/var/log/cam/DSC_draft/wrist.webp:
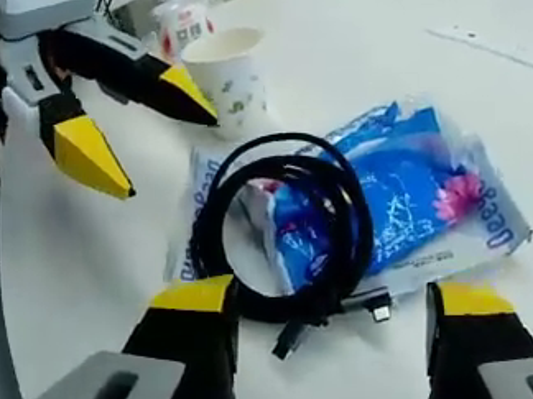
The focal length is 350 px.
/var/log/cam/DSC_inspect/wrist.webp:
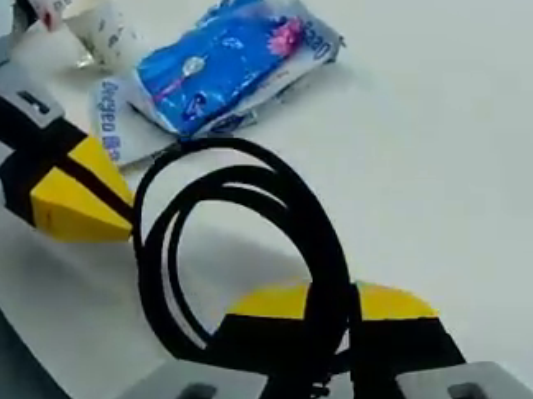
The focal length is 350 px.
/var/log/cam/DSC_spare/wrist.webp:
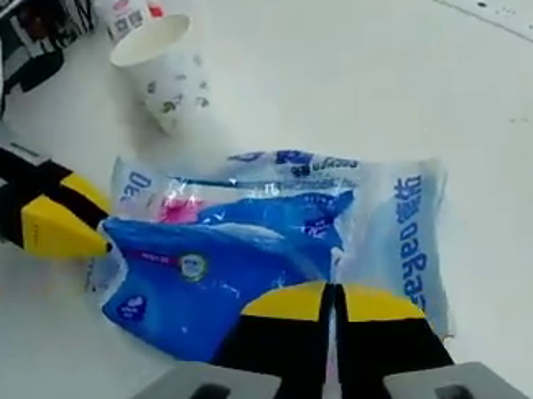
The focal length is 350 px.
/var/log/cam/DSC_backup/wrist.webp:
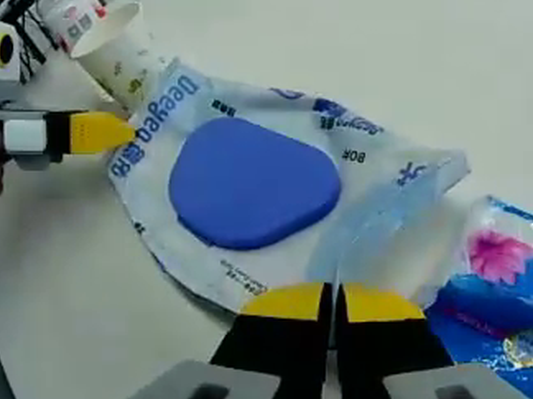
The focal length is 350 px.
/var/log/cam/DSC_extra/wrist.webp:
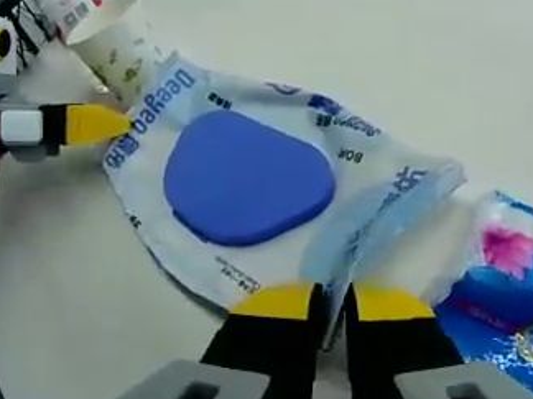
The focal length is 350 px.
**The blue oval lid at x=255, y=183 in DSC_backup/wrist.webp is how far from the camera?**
Around 18.9 cm

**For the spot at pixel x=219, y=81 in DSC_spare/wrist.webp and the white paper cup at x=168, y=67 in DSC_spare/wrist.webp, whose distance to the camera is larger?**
The spot at pixel x=219, y=81 in DSC_spare/wrist.webp

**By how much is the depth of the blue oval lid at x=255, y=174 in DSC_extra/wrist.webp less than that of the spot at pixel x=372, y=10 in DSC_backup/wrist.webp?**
6.9 cm

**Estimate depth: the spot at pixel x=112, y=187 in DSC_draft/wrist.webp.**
Around 13.7 cm

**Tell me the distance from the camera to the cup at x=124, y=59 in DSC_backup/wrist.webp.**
Around 23.2 cm

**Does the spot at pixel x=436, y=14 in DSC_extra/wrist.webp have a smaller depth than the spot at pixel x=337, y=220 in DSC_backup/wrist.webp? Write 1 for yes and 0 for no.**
0

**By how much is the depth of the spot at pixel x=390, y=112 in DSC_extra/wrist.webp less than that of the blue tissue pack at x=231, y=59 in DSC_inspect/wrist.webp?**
6.0 cm

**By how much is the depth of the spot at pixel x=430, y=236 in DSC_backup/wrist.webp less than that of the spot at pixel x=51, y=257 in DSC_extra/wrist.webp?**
7.4 cm

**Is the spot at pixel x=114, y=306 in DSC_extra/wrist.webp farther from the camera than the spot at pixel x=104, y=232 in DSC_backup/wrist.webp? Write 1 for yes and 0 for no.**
0

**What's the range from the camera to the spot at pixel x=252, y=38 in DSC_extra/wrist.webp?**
Around 27.5 cm

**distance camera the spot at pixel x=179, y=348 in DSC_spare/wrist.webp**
Around 15.8 cm

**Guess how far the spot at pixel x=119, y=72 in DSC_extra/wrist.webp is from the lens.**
Around 23.8 cm

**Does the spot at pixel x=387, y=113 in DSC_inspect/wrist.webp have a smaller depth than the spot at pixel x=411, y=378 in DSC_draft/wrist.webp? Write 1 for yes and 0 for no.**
0

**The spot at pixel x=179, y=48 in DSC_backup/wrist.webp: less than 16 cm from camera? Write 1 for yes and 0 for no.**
0

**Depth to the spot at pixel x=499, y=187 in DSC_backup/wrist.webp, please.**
Around 14.5 cm

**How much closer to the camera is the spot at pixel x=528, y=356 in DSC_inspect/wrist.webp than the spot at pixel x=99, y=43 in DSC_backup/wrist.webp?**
13.1 cm

